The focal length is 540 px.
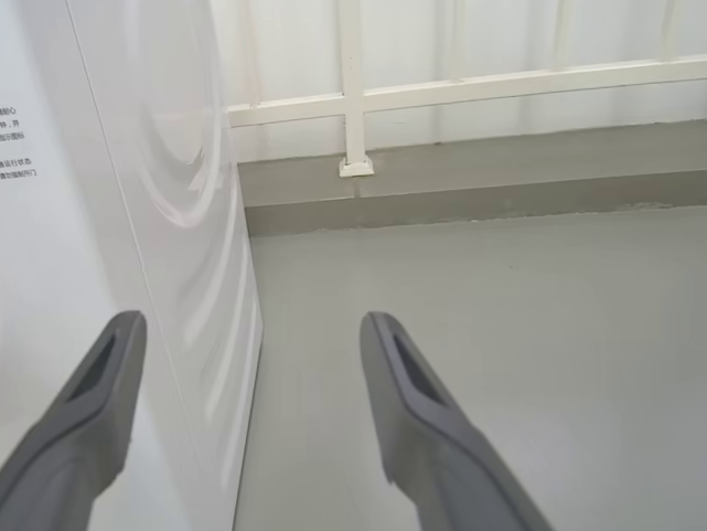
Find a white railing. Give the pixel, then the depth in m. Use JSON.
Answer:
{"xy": [346, 8], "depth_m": 1.129}

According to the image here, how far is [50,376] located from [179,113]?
258mm

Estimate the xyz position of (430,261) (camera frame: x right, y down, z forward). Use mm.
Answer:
(137, -8, 1073)

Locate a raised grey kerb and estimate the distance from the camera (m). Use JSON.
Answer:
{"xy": [578, 166], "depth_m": 1.223}

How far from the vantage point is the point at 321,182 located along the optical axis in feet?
4.085

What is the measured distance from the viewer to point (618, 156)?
1245mm

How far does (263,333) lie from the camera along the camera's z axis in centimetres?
89.8

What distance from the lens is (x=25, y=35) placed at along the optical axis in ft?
0.764

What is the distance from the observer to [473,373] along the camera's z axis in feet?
2.651

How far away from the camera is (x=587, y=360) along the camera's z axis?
829mm

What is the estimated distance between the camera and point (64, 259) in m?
0.290

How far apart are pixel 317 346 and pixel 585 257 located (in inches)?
20.30

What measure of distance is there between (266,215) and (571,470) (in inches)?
29.64

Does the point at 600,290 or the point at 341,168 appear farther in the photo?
the point at 341,168

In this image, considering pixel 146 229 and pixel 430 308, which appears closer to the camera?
pixel 146 229

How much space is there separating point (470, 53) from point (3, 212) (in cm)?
113.2

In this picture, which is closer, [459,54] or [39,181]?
[39,181]

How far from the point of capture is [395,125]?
137.0 centimetres

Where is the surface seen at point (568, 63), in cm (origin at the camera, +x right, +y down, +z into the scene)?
(43.3, -41.8, 124.8)
